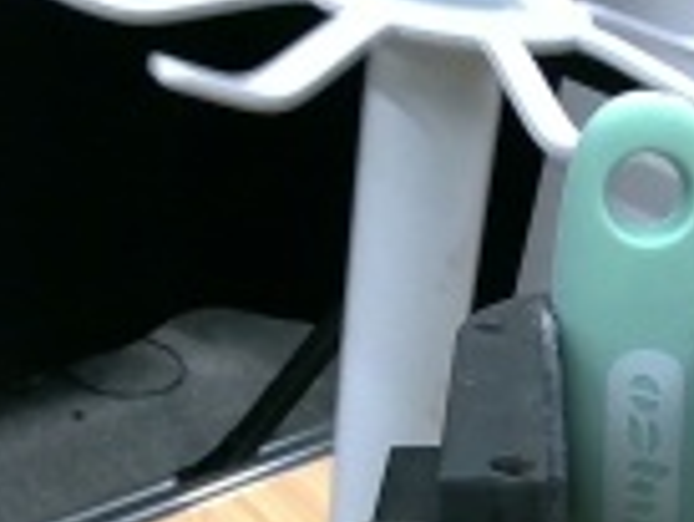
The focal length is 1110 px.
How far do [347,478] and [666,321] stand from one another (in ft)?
0.33

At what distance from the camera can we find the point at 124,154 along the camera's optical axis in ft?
5.36

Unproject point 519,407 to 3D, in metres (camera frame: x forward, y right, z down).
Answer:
(0.083, 0.013, 0.011)

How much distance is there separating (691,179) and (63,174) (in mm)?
1551

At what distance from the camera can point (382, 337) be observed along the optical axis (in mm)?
174

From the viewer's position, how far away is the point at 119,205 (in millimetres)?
1670

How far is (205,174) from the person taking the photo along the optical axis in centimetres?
173.7

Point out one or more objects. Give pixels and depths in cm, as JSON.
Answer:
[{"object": "stand", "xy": [422, 93], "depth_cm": 16.0}]

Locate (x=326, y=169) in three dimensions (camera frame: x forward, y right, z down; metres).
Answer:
(1.889, -0.024, -0.151)

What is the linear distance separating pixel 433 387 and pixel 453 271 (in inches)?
0.78

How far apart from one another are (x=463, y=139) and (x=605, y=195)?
0.07 m

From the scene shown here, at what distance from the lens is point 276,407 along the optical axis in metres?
1.64

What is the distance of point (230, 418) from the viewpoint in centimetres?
181.9

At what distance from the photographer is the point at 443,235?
0.17 metres

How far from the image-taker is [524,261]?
76.53 inches
